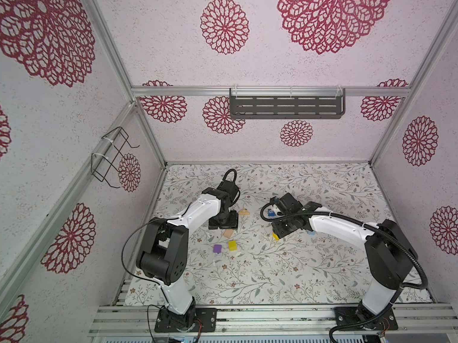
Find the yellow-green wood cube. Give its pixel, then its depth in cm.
(233, 246), 91.1 cm
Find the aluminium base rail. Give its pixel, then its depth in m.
(214, 320), 0.751 m
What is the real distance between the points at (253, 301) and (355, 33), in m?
1.033
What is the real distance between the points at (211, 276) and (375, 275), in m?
0.582
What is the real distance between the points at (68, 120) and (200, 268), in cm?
65.4
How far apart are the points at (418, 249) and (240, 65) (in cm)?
107.7
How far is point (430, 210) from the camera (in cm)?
87.8
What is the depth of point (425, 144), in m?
0.913
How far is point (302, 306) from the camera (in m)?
0.786
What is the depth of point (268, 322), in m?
0.758
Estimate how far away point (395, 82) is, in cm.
93.9
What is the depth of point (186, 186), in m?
1.133
